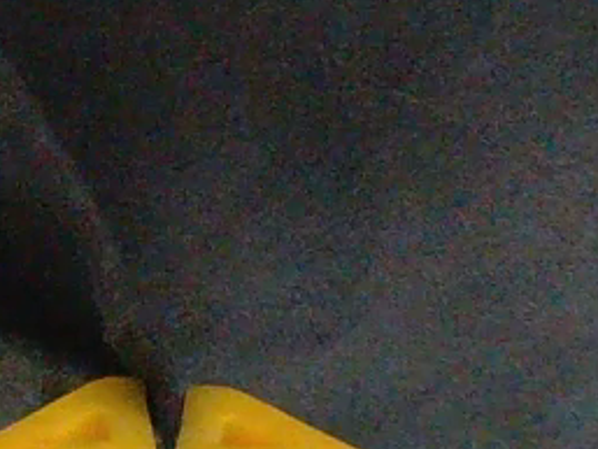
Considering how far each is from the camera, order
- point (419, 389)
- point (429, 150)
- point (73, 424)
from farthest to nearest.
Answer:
point (419, 389), point (429, 150), point (73, 424)

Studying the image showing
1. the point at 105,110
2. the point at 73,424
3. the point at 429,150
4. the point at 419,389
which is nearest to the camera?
the point at 73,424

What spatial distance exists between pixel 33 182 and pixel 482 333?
0.243 feet

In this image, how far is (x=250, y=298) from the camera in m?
0.12

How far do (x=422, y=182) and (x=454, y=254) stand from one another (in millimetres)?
14

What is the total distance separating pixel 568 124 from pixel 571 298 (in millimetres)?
31

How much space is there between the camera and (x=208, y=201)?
0.378ft

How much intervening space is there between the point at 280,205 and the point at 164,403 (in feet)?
0.12

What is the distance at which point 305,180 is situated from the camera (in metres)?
0.12

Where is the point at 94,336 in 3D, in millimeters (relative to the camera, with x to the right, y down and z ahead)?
(-24, 13, 108)

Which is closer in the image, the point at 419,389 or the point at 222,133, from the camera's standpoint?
the point at 222,133

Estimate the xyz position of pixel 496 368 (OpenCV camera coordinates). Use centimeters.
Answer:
(2.9, 2.1, 14.7)

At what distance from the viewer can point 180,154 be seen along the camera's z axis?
110mm

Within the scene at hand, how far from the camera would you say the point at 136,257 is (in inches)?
4.43

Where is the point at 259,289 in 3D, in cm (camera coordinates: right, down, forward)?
(-0.5, 0.8, 12.4)

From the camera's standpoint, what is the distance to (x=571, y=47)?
0.12 meters

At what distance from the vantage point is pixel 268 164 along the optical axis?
0.12 metres

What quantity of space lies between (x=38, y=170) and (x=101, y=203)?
12 millimetres

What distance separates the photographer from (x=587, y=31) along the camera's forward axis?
0.12 m

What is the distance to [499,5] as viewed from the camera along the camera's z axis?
0.12 meters

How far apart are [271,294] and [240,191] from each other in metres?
0.02

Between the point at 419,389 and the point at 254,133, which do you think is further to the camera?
the point at 419,389

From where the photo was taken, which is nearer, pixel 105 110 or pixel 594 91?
pixel 105 110
